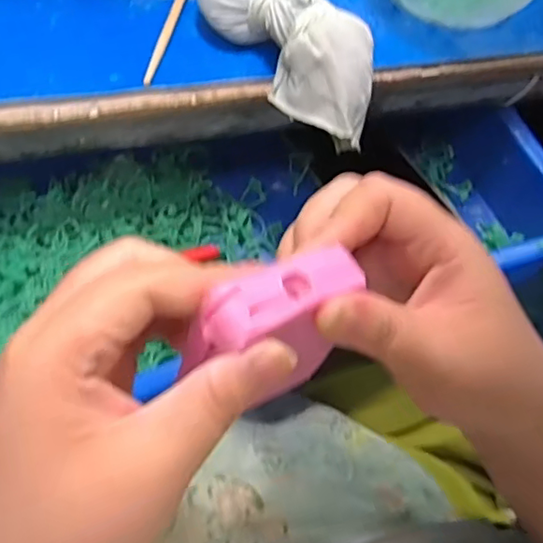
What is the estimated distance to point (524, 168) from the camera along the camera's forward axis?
404 millimetres

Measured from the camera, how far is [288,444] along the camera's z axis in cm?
37.3

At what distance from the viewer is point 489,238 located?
0.431 m

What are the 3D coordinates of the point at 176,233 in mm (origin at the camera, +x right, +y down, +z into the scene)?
(-72, -32, 424)

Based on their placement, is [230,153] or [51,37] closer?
[51,37]

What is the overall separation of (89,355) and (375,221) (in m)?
0.107

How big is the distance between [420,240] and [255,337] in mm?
78

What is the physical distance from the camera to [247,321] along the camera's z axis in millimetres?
178

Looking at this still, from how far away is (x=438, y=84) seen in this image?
14.41 inches

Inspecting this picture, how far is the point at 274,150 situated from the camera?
46.3cm

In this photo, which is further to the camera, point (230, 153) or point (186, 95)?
point (230, 153)

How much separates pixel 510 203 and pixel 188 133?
0.247 m

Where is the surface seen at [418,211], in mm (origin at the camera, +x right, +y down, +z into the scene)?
(53, -24, 212)

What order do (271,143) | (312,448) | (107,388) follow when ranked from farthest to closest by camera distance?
(271,143) > (312,448) > (107,388)

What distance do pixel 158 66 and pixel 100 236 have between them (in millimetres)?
141

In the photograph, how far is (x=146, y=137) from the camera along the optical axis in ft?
1.199

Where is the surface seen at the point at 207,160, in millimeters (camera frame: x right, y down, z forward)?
(-53, -94, 461)

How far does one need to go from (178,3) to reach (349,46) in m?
0.130

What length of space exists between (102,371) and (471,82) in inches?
12.27

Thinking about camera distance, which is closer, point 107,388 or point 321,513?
point 107,388

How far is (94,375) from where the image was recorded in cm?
17.5

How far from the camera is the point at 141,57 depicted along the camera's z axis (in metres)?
0.335

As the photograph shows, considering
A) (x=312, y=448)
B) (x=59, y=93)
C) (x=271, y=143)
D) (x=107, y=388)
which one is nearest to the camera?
(x=107, y=388)
